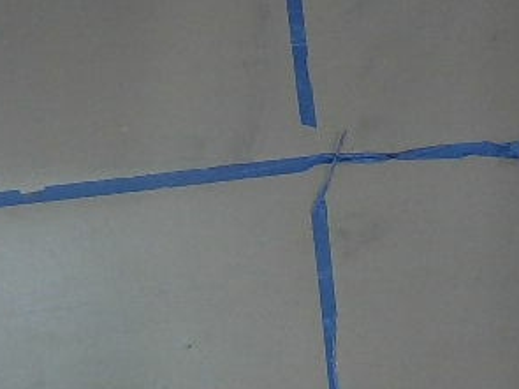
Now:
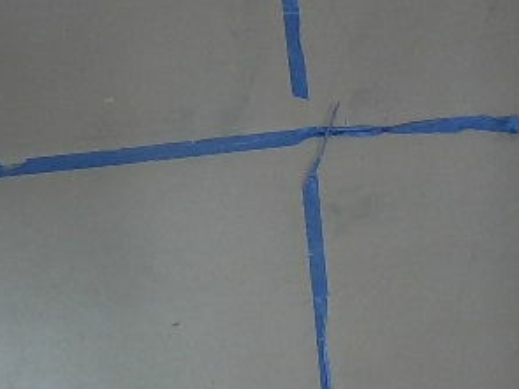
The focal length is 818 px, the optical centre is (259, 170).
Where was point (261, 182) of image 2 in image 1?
[271, 207]
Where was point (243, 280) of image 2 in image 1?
[255, 303]
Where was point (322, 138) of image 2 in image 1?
[331, 164]
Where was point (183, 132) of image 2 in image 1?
[196, 160]
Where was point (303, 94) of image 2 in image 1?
[311, 122]
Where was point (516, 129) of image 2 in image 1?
[518, 154]
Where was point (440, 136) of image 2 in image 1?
[445, 162]
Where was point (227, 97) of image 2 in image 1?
[238, 126]
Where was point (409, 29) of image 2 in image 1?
[413, 59]
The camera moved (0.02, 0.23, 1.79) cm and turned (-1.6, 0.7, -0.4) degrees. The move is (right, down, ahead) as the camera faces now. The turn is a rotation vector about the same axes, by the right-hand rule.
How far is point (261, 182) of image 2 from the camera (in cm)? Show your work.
In image 1: (271, 207)
Lens distortion: small
Corrected for the turn = (271, 207) rotated by (1.6, -0.7, 0.4) degrees = (261, 184)
Disparity in y = 184 - 182 = 2 px, too small to triangulate
Depth by eye ≈ 50.8 cm
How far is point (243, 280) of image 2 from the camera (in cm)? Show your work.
In image 1: (255, 303)
Lens distortion: small
Corrected for the turn = (255, 303) rotated by (1.6, -0.7, 0.4) degrees = (244, 280)
Disparity in x = 244 - 243 = 1 px, too small to triangulate
Depth by eye ≈ 51.1 cm
